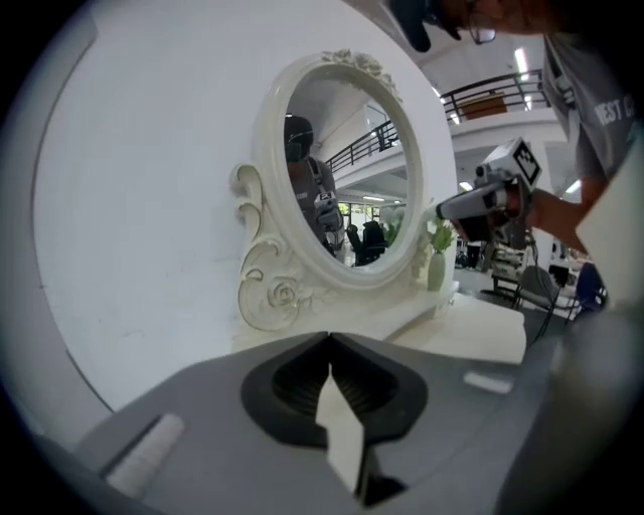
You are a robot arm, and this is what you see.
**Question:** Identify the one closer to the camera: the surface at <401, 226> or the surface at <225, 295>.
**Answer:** That's the surface at <225, 295>.

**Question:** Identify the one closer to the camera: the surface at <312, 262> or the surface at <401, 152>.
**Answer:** That's the surface at <312, 262>.

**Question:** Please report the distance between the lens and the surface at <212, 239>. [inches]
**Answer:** 8.7 inches or so.

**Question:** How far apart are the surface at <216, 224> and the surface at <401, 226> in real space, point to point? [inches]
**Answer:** About 20.5 inches.

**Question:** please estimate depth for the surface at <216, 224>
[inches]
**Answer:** Roughly 8.6 inches.

